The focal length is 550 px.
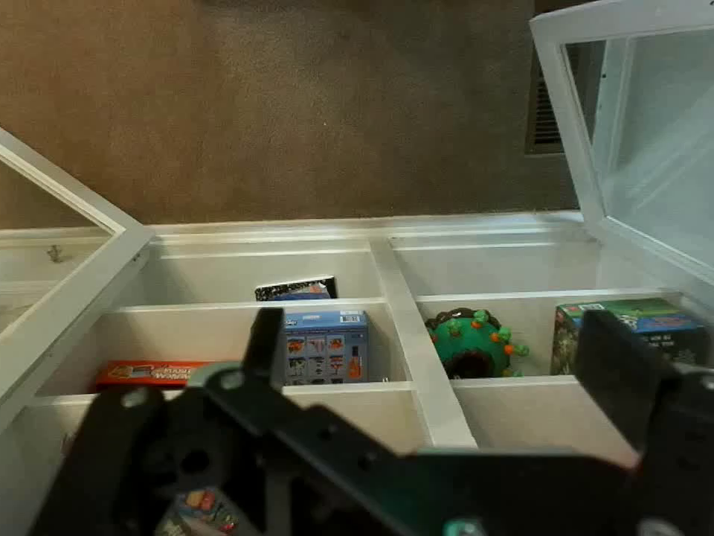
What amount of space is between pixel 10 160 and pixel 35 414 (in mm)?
622

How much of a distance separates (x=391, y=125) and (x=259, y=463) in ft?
3.900

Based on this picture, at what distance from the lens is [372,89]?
1.196 metres

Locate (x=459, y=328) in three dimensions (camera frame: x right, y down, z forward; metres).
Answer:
(0.174, 0.104, 0.943)

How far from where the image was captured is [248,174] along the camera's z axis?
1.244 meters

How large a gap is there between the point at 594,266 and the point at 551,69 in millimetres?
447

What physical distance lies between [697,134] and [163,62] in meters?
1.020

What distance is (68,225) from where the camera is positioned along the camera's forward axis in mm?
1191

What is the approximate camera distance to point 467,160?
127.3 centimetres

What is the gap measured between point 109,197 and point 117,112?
196 millimetres

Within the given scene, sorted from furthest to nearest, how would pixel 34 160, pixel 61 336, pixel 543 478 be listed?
pixel 34 160 → pixel 61 336 → pixel 543 478

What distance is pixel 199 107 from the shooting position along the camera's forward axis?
1180 millimetres

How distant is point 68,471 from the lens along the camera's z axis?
8.6 cm

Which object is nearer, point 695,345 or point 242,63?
point 695,345

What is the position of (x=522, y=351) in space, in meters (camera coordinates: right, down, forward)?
(0.291, 0.148, 0.981)

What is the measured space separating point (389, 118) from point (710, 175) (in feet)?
2.010

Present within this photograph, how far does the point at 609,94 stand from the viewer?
3.787 ft

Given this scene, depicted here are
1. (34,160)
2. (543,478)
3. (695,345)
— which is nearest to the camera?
(543,478)

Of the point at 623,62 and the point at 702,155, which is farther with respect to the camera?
the point at 623,62

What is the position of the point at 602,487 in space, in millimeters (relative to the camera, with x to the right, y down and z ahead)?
(39, 35, 90)

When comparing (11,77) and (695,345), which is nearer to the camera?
(695,345)

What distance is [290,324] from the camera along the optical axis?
0.917 metres

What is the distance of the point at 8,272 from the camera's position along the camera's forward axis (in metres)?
1.006
